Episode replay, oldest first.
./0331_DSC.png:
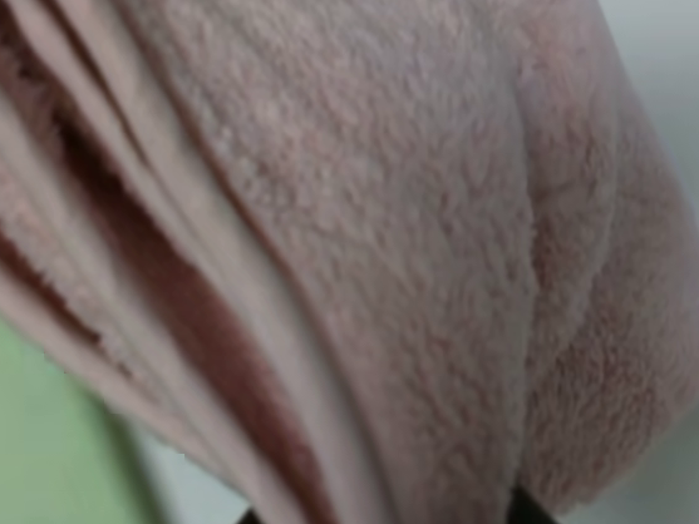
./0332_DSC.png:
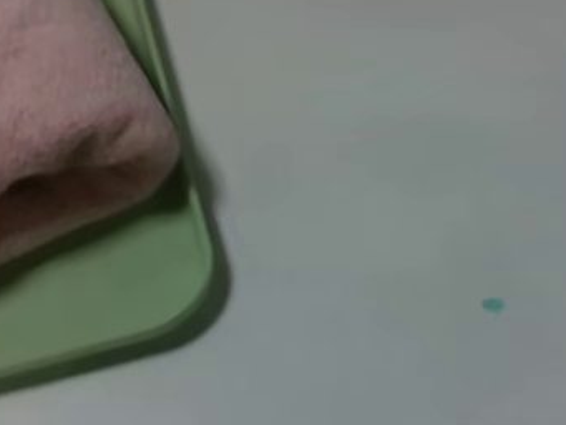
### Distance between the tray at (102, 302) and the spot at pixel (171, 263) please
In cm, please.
Somewhere around 3.0 cm.

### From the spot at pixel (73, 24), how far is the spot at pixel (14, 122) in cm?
I'd say 5.2 cm.

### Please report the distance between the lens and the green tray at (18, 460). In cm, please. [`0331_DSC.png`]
Depth: 19.1 cm.

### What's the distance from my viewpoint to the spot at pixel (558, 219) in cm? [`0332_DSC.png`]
Close to 39.5 cm.

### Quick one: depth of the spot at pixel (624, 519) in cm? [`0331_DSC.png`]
About 22.9 cm.

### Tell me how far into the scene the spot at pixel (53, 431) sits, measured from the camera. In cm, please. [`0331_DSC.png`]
Maybe 19.2 cm.

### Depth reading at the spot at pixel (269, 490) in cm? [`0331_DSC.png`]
Looks like 8.3 cm.

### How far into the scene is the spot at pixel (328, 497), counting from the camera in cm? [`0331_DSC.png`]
I'd say 8.3 cm.

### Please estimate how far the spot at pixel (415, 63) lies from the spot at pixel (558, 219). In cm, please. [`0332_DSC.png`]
They're about 9.9 cm apart.

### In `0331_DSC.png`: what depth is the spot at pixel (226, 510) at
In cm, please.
About 20.3 cm from the camera.

